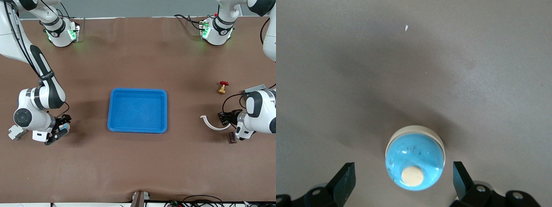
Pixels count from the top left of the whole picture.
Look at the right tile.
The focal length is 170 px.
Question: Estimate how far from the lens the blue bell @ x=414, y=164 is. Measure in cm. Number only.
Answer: 14.6

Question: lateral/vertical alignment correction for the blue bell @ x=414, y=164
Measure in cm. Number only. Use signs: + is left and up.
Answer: (-1.0, 0.9)

